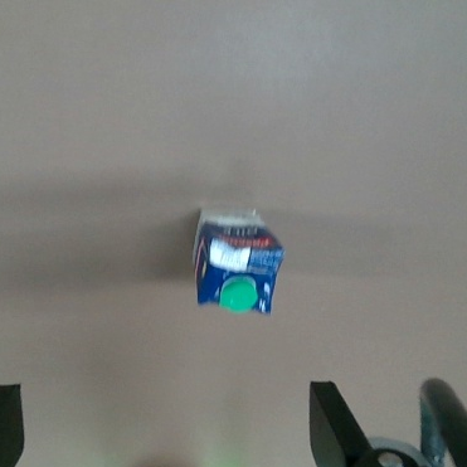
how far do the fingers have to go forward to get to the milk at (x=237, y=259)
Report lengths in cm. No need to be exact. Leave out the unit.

27

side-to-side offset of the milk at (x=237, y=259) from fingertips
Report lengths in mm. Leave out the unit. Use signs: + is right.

49

